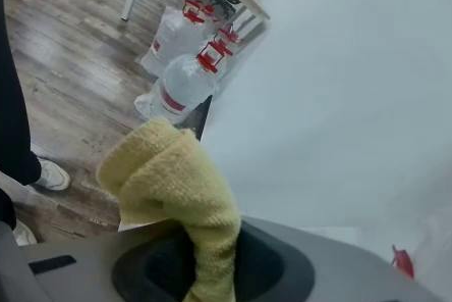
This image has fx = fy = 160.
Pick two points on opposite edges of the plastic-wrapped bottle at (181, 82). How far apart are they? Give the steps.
Actual size ≈ 23.7 cm
Edges: (167, 67), (199, 103)
Size in the image = √((199 − 167)² + (103 − 67)²) = 48 px
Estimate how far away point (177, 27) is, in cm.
75.5
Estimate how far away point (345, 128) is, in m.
0.328
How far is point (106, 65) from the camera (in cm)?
81.5
